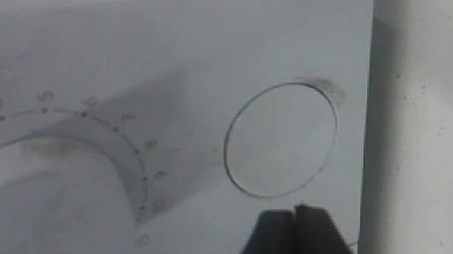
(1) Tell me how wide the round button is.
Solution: Roughly 35mm.
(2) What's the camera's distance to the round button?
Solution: 163mm or so.
